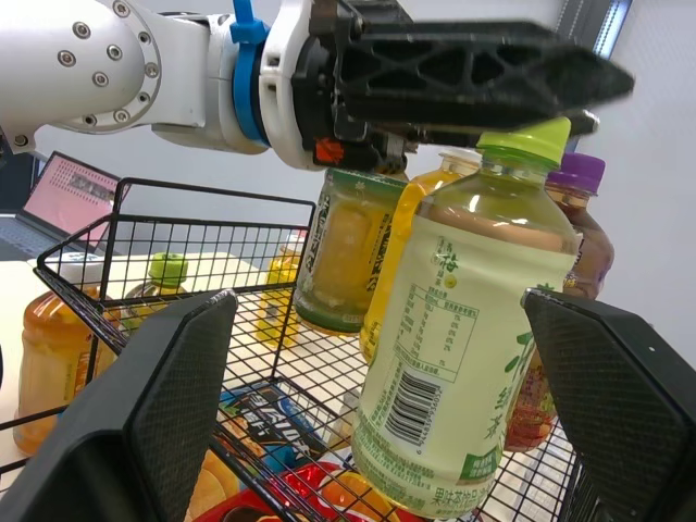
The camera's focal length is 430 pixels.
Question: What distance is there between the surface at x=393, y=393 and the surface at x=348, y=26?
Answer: 128 mm

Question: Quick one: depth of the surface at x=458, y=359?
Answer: 151 mm

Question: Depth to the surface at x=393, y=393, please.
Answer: 166 mm

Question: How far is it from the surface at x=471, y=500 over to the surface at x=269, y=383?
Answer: 310 mm

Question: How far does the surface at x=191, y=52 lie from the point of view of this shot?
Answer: 185 mm

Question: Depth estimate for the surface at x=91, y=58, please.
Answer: 165 mm

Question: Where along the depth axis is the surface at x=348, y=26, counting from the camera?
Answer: 121 mm

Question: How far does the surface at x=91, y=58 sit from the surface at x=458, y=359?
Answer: 181 mm

